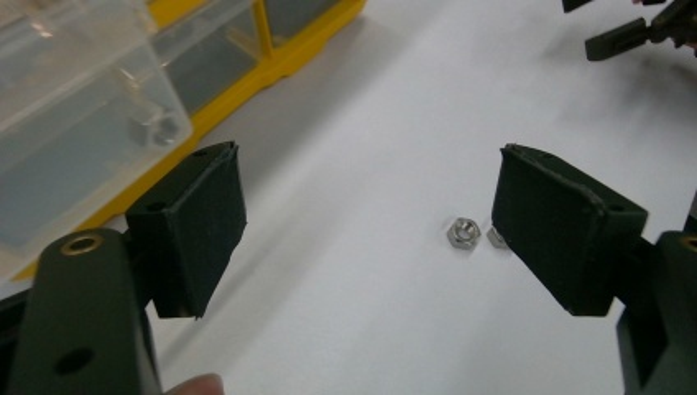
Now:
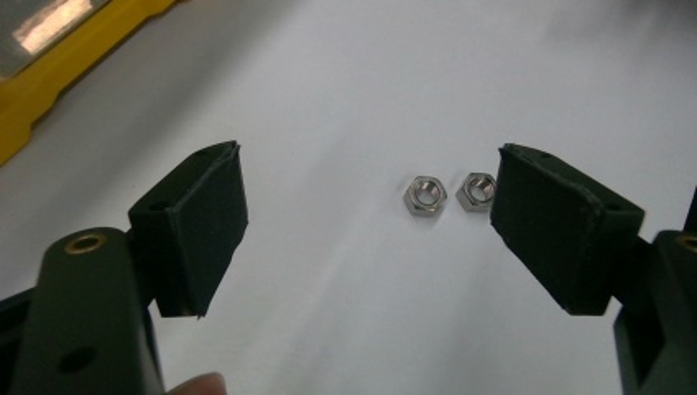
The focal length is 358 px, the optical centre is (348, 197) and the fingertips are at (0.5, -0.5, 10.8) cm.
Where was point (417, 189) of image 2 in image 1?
[458, 227]
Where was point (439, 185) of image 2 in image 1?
[475, 225]
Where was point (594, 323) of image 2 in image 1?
[597, 327]
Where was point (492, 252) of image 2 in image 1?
[514, 279]
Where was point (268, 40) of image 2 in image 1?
[346, 109]
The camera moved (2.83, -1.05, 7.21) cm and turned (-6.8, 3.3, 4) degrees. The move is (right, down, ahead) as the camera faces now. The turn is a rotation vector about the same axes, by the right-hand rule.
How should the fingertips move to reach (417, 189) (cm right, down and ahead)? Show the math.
Same point in image 1: (458, 227)
Lens distortion: small
Corrected for the turn = (458, 227) rotated by (6.8, -3.3, -4) degrees = (436, 177)
Parallax in x = 436 - 417 = 19 px
Pixels from centre = 436 - 348 = 88 px
Depth = (focal length · move right - pixels from centre · move ahead) / parallax = (358 · 2.83 - 88 · 7.21) / 19 = (1013.14 - 634.48) / 19 = 378.66 / 19 = 19.9 cm
Right of the camera = (x - centre x) · depth / focal length = (417 - 348) · 19.9 / 358 = 3.8 cm
Down from the camera = (y - centre y) · depth / focal length = (189 - 197) · 19.9 / 358 = -0.4 cm
Offset = (right, down, depth) - fingertips = (3.8, -0.4, 19.9) - (0.5, -0.5, 10.8) = (3.3, 0.1, 9.1) cm
Would the fingertips close on that exact spot? no
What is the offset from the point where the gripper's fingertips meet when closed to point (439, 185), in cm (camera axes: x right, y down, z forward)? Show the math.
Same point in image 1: (475, 225)
Lens distortion: small
Corrected for the turn = (475, 225) rotated by (6.8, -3.3, -4) degrees = (452, 174)
Parallax in x = 452 - 439 = 13 px
Pixels from centre = 452 - 348 = 104 px
Depth = (focal length · move right - pixels from centre · move ahead) / parallax = (358 · 2.83 - 104 · 7.21) / 13 = (1013.14 - 749.84) / 13 = 263.3 / 13 = 20.3 cm
Right of the camera = (x - centre x) · depth / focal length = (439 - 348) · 20.3 / 358 = 5.2 cm
Down from the camera = (y - centre y) · depth / focal length = (185 - 197) · 20.3 / 358 = -0.7 cm
Offset = (right, down, depth) - fingertips = (5.2, -0.7, 20.3) - (0.5, -0.5, 10.8) = (4.7, -0.2, 9.5) cm
Would the fingertips close on that exact spot? no
